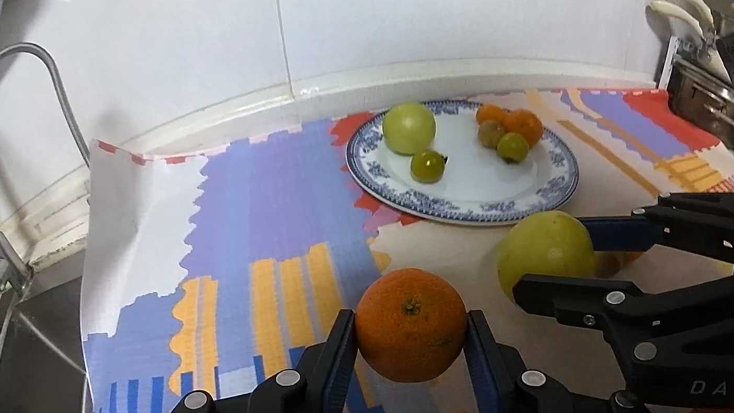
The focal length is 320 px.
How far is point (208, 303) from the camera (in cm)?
18.2
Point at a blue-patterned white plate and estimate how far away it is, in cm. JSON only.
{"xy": [479, 189], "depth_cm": 25.7}
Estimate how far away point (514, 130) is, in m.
0.29
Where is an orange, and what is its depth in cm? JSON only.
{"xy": [409, 316], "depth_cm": 10.1}
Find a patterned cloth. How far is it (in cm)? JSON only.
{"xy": [235, 252], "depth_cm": 21.4}
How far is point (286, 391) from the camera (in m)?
0.07
